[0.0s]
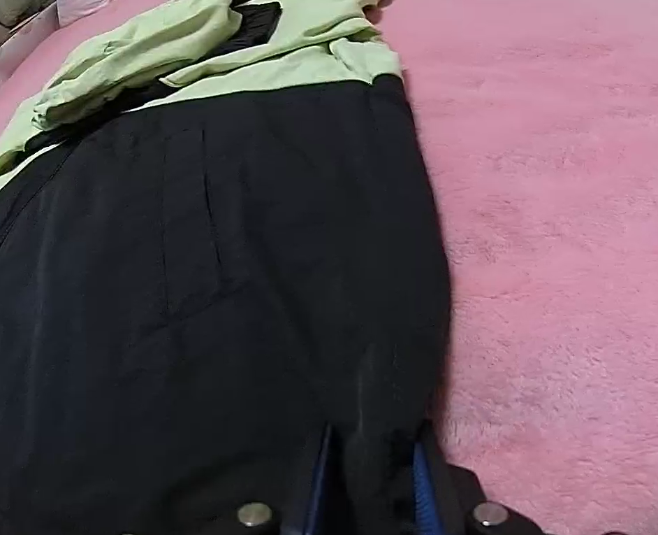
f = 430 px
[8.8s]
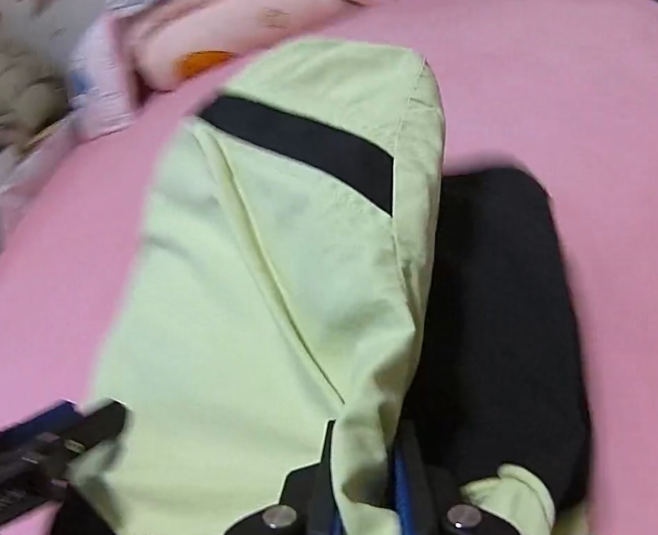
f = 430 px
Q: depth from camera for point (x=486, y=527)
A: 6.5 cm
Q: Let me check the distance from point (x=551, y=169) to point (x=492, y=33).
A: 41.5 cm
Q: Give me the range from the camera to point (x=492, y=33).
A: 56.9 cm
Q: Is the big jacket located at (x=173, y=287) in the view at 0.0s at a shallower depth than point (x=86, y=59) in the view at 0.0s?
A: yes
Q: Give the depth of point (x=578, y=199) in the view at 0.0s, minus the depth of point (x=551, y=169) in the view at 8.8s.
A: -14.4 cm
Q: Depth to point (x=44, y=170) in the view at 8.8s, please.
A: 121.3 cm
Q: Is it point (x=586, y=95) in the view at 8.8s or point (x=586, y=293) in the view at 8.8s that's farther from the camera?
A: point (x=586, y=95) in the view at 8.8s
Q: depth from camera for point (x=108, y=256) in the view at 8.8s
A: 50.2 cm
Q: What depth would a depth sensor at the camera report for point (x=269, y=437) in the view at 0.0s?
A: 11.6 cm
